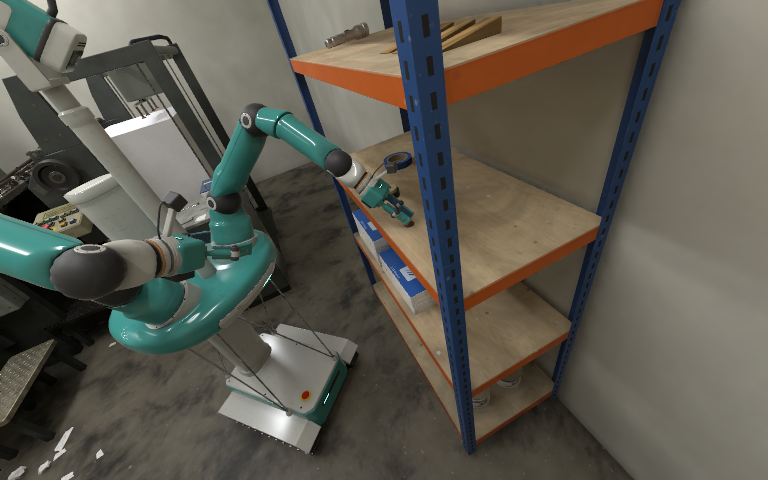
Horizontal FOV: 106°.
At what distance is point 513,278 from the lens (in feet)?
2.10

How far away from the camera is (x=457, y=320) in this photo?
629 mm

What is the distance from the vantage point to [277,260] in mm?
2118

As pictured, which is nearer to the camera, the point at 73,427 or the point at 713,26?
the point at 713,26

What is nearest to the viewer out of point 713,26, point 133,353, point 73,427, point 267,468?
point 713,26

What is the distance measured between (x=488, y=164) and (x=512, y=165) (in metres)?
0.12

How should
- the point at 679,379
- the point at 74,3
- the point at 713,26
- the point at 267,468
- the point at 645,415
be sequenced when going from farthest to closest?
1. the point at 74,3
2. the point at 267,468
3. the point at 645,415
4. the point at 679,379
5. the point at 713,26

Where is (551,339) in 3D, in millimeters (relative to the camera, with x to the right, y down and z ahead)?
(529, 314, 927)

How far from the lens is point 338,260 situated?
2.30m

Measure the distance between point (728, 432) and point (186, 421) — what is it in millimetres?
2087

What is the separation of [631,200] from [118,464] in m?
2.35

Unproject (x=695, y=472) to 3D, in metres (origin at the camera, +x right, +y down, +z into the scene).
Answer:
(0.821, 0.613, 0.773)

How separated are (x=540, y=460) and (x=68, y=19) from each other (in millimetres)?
4679

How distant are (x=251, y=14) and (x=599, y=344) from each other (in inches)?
159.58

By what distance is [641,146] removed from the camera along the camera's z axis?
56.7 cm

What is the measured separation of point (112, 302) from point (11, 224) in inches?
16.51

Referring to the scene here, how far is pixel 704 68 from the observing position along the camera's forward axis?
446 mm

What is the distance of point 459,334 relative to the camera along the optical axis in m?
0.66

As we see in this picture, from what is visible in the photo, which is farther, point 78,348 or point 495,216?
point 78,348

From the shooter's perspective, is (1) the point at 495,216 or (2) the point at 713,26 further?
(1) the point at 495,216

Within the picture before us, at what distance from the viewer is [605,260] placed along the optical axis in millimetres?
749

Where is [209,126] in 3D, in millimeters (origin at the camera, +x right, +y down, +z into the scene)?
(-2050, -1334, 3446)

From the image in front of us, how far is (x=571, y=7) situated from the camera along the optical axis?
0.50 m
